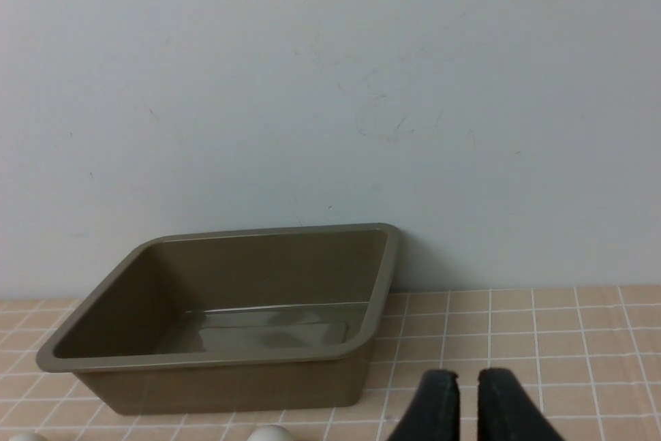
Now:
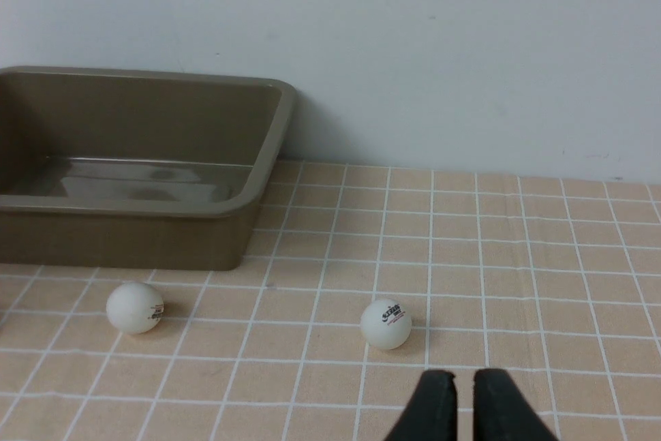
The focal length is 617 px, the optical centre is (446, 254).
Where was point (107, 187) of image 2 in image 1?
[239, 335]
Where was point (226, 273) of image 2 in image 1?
[348, 409]
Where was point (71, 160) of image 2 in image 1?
[207, 313]
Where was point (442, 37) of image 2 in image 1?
[529, 167]
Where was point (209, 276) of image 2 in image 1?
[333, 413]
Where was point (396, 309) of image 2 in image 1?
hidden
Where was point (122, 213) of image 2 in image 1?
[257, 362]
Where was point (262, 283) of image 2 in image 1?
[381, 416]
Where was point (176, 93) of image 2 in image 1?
[296, 244]
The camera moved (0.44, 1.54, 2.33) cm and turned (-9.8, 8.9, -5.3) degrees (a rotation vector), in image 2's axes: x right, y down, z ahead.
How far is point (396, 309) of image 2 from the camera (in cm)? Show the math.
In image 1: hidden, so can't triangulate
Depth ≈ 47.1 cm
